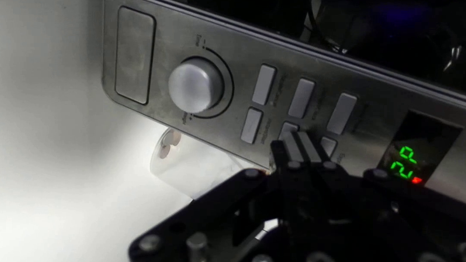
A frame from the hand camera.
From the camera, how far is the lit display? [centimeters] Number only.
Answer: 16.1
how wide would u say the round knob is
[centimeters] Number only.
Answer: 3.5
